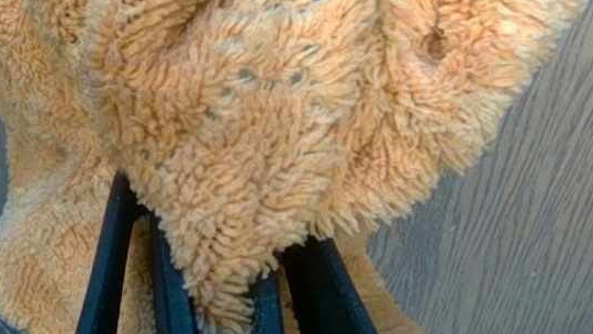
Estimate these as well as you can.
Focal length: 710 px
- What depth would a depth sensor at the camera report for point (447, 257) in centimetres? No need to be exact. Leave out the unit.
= 49
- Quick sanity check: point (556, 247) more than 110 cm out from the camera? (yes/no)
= no
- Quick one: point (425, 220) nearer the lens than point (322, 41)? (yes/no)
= no
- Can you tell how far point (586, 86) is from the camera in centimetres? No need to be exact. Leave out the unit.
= 46
